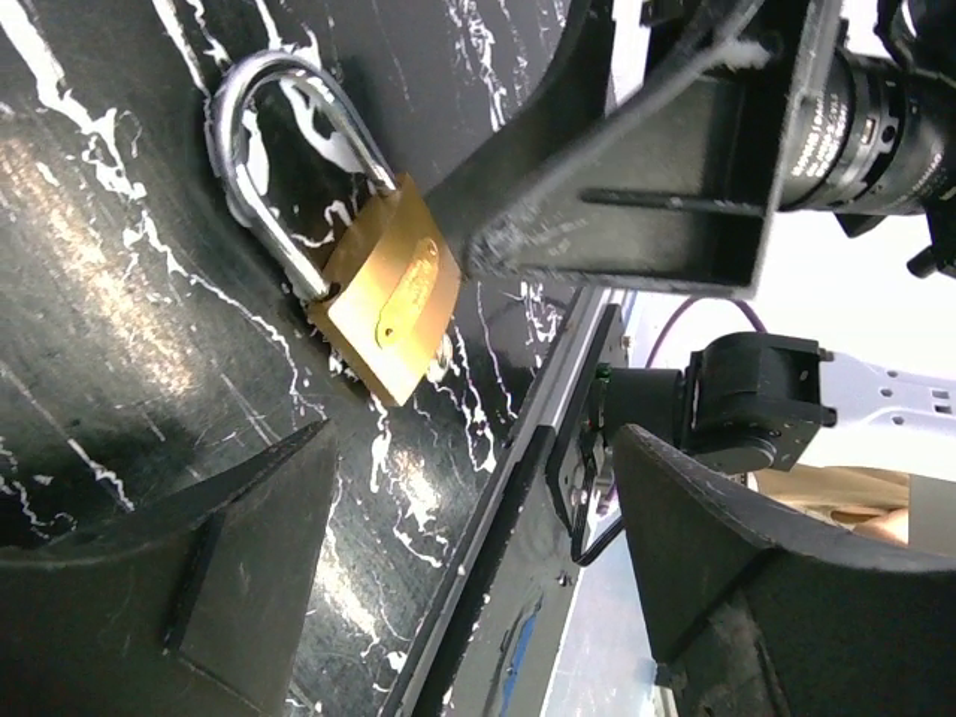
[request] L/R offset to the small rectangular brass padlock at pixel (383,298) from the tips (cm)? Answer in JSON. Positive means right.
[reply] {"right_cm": -3.0}
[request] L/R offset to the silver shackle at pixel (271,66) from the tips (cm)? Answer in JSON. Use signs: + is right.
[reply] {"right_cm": -5.5}
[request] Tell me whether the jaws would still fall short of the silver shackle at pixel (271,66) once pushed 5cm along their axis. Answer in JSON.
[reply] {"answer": true}
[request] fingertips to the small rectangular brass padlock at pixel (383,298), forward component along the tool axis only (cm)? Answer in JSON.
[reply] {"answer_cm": 5.9}
